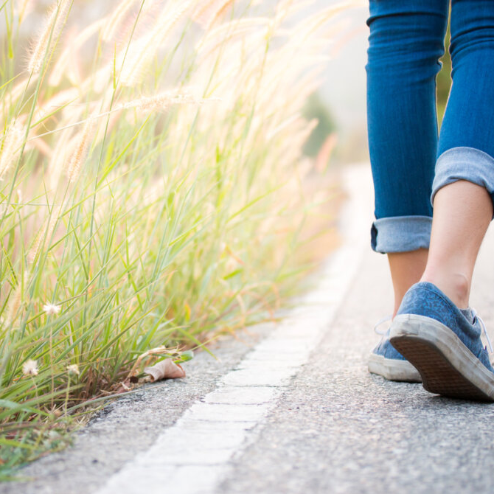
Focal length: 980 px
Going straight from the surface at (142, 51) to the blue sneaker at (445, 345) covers 0.60 m.
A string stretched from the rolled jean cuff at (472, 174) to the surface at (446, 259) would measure 0.12 m.
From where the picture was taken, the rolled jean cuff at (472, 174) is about 1.33 m away.
